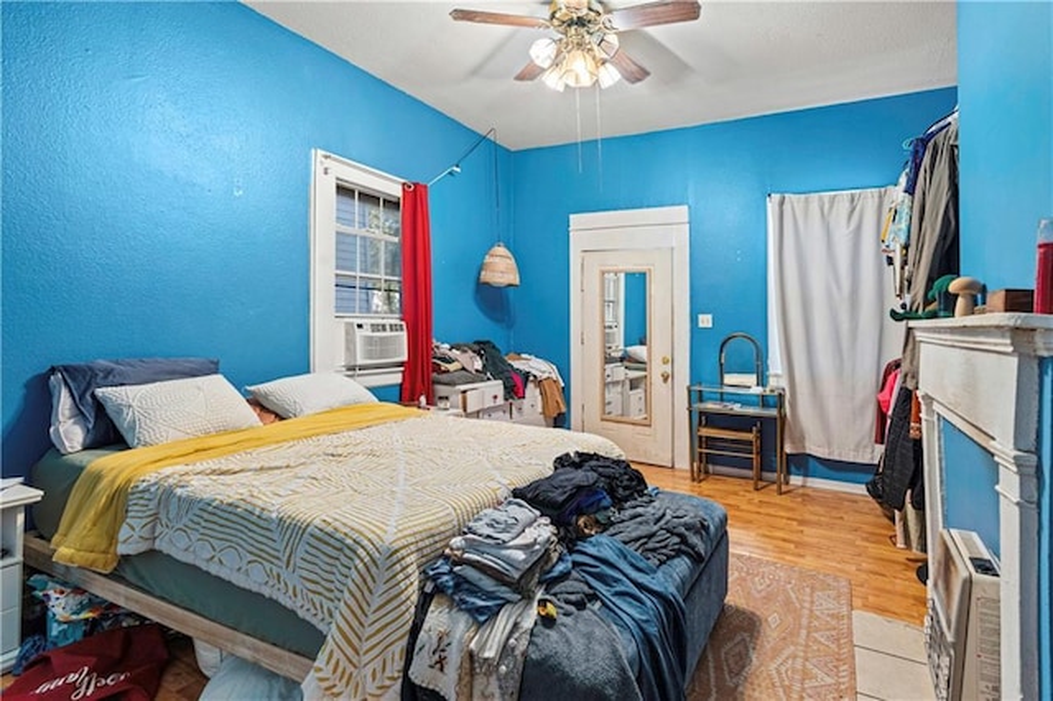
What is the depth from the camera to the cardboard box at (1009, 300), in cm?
130.7
